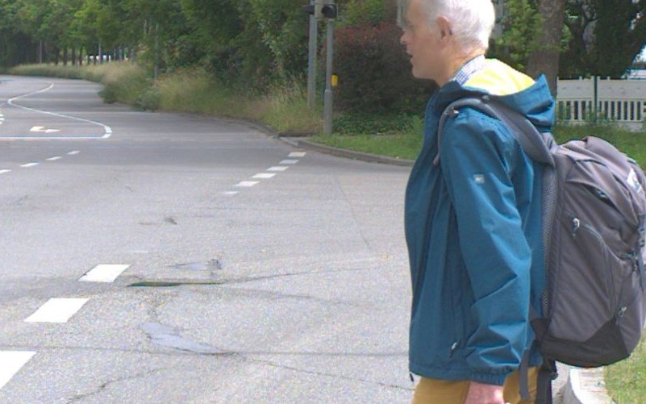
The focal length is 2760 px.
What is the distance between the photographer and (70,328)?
1548 cm

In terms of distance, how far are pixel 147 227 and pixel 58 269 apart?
17.9 ft

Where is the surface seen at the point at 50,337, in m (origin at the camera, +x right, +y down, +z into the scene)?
(-1.48, 0.73, 15.00)

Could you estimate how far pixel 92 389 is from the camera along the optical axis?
42.3 feet

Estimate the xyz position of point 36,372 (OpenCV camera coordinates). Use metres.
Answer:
(-1.39, 0.83, 13.45)

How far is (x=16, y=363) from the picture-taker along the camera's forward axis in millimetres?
13762

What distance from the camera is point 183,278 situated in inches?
752

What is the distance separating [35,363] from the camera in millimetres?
13788

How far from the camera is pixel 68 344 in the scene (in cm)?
1466

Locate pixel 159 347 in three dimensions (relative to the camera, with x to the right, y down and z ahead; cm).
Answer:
(-88, 77, 1480)

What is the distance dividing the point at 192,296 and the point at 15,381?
4.87 metres

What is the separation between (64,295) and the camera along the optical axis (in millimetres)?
17590

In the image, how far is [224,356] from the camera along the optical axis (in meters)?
14.4

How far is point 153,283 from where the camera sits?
18.8 metres
